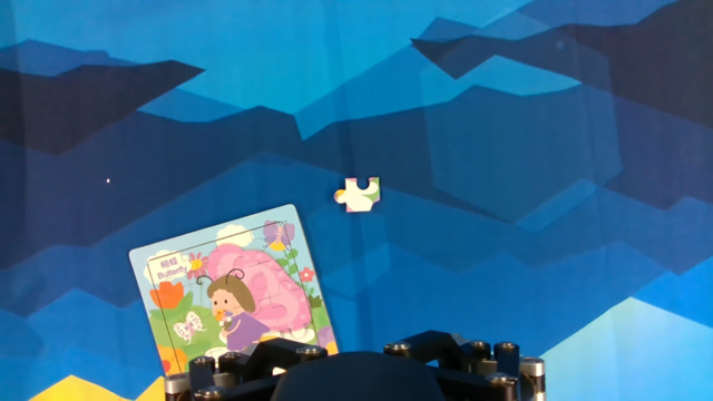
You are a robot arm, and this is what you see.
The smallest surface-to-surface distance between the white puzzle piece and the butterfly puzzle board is 0.035m.
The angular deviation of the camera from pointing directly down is 1 degree.
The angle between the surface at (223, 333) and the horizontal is 1 degree.
